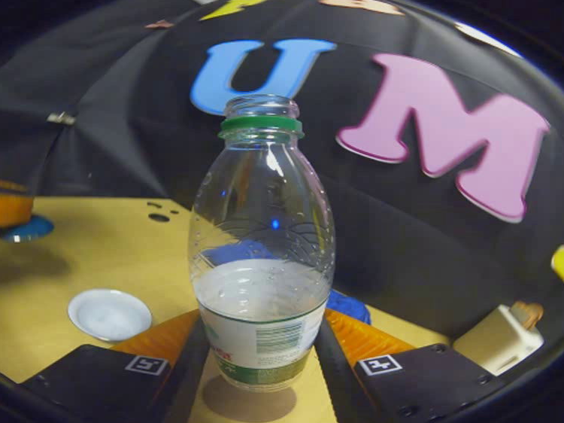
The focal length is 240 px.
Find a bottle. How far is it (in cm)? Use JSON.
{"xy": [262, 223], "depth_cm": 8.5}
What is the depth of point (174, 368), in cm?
7.4
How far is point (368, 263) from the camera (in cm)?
43.7
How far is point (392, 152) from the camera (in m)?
0.362
